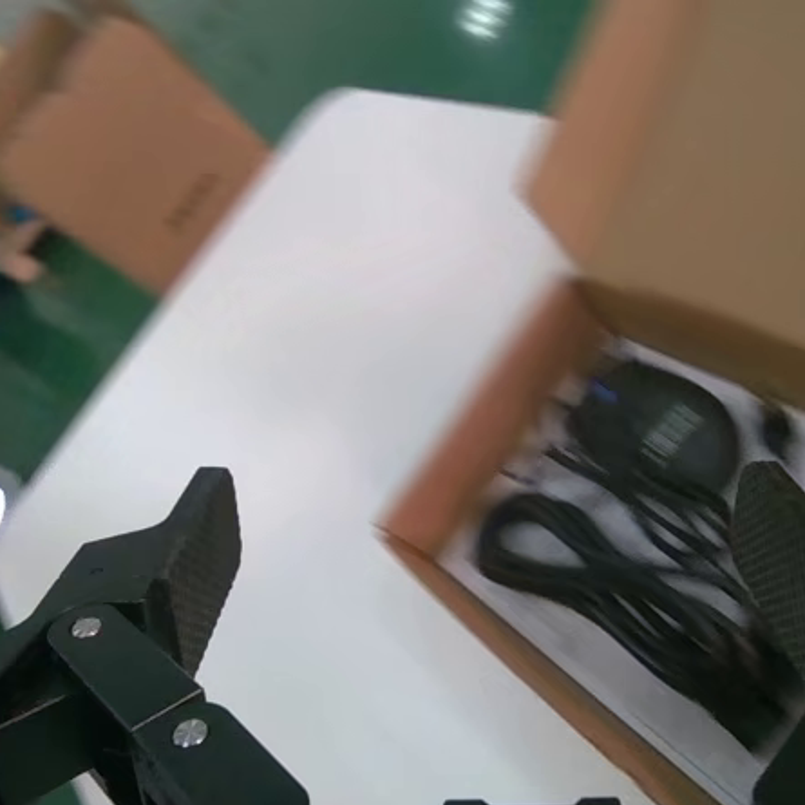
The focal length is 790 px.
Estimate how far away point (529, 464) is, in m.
0.441
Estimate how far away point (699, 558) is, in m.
0.358
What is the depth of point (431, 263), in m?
0.564
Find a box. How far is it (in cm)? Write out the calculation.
Position in the image: (118, 149)
Endpoints: (47, 222), (173, 56)
Apparent size = sqrt((173 - 47)**2 + (222 - 56)**2) = 208 px
Real size ~ 28.3 cm
Distance from the camera = focal length * real size / apparent size = 790 * 28.3 / 208 = 107.5 cm
